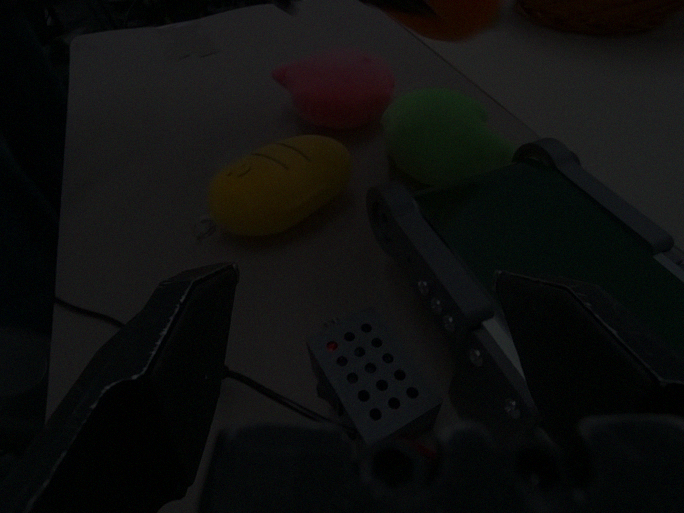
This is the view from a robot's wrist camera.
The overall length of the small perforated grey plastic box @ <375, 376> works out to 62 mm.
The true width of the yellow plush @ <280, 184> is 59 mm.
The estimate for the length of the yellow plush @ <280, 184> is 105 mm.
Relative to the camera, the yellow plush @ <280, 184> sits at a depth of 267 mm.
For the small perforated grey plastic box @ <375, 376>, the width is 43 mm.
